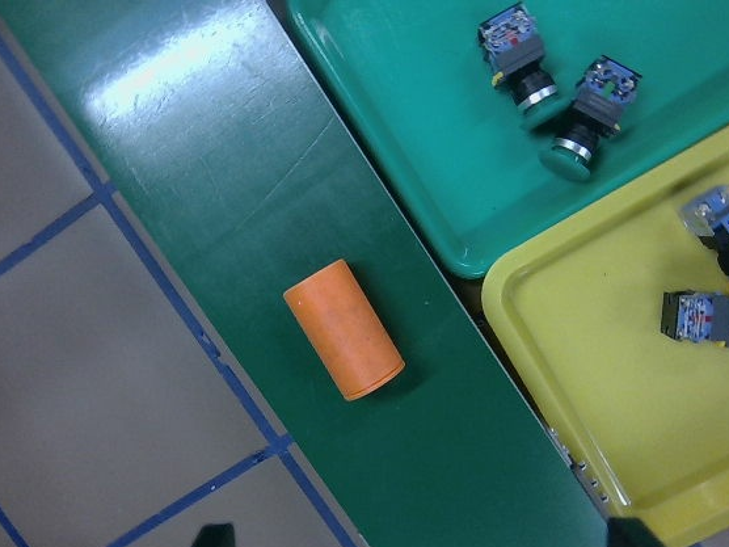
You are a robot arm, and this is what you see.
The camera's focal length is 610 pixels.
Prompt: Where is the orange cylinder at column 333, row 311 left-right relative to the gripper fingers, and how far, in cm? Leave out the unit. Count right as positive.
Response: -3.7

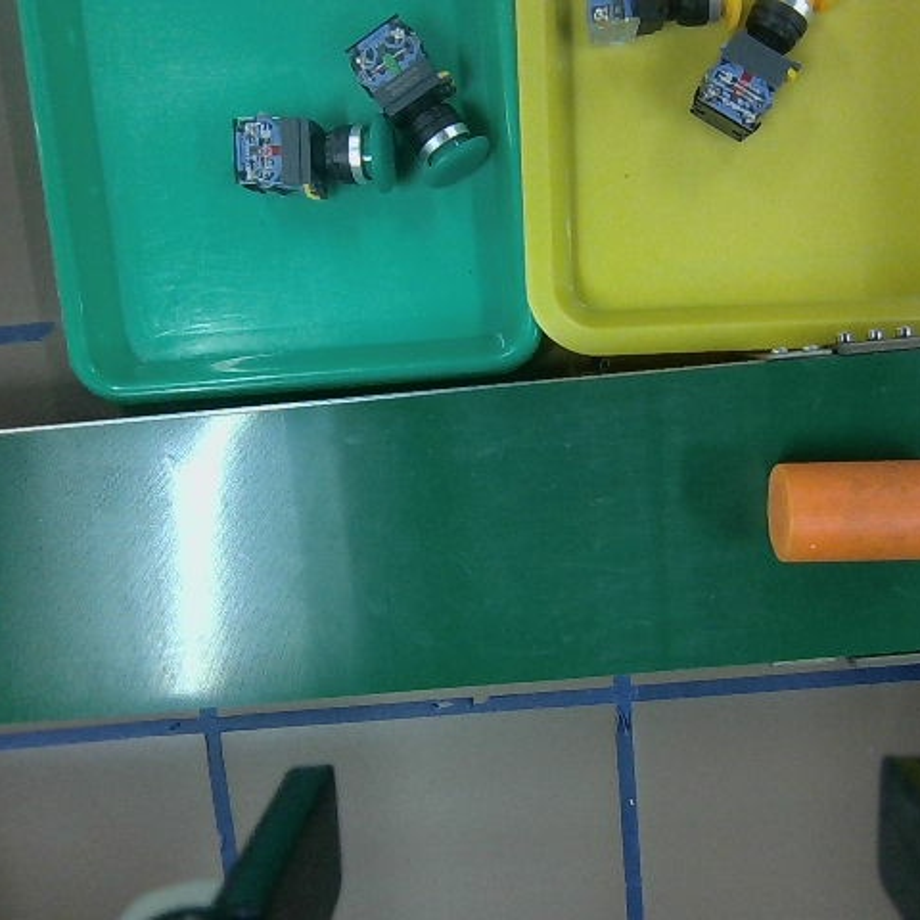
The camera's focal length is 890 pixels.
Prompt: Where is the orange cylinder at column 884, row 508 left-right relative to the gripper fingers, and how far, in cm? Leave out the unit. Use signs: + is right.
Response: 14.3

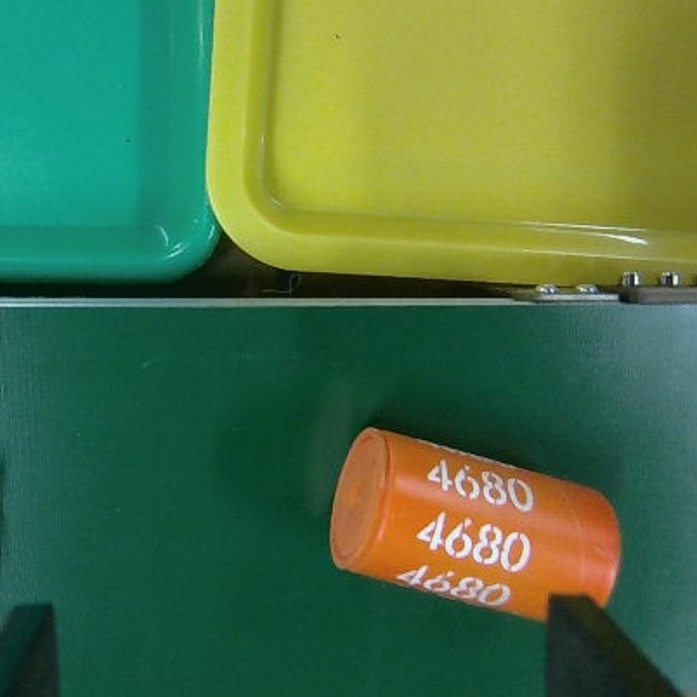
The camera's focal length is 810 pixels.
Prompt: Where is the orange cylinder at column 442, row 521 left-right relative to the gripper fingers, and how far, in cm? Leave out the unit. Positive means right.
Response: 5.0

